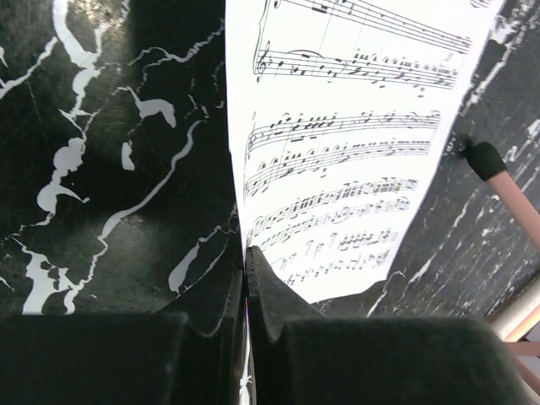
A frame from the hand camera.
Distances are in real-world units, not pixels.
Distance, point (266, 74) to point (271, 153)?
=> I'd say 36 mm.
Are the camera and point (271, 153) separated by more than 400 mm?
=> No
Measured from the camera, is point (74, 67) farther than point (334, 76)?
=> No
How much distance lies between point (119, 353) and point (334, 76), point to point?
=> Estimated: 162 mm.
